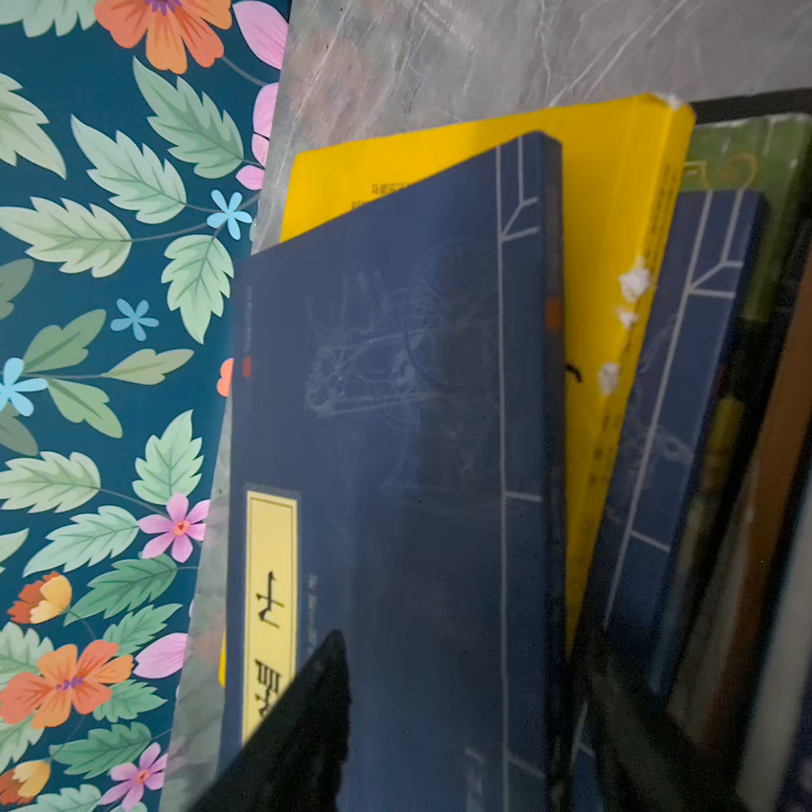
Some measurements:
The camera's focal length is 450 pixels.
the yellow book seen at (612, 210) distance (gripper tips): 9.1 cm
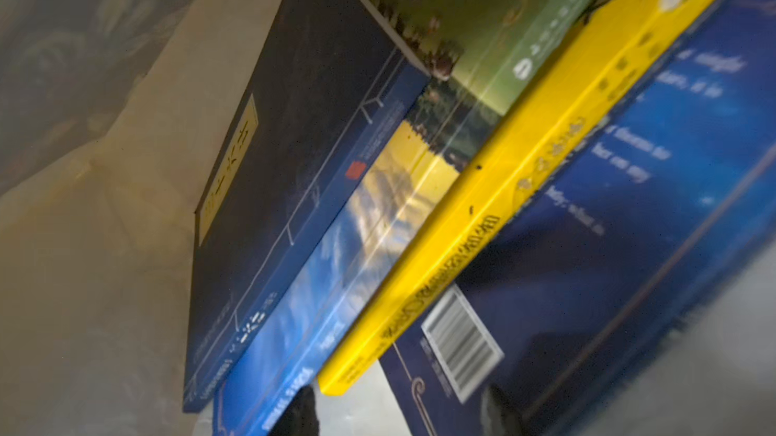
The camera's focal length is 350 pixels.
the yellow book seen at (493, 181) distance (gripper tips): 6.2 cm
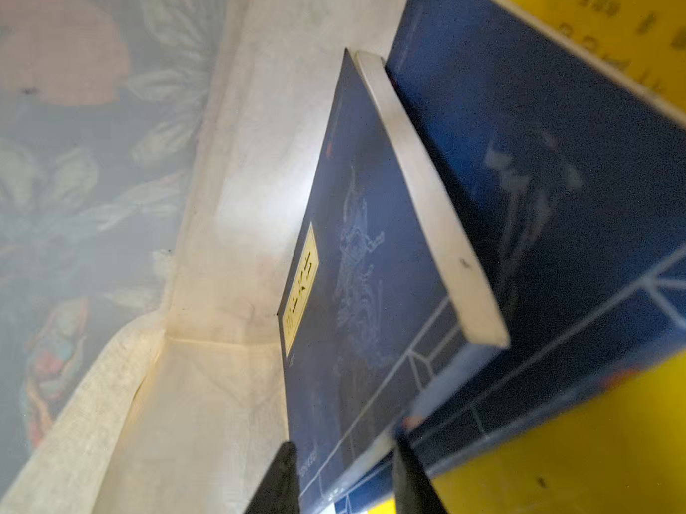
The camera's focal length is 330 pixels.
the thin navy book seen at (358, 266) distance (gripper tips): 5.4 cm
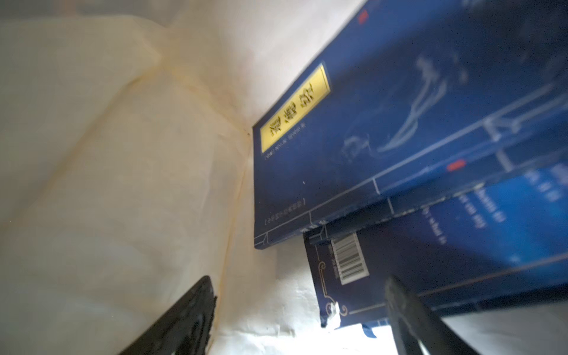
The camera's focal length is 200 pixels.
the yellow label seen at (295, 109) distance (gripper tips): 13.5 cm
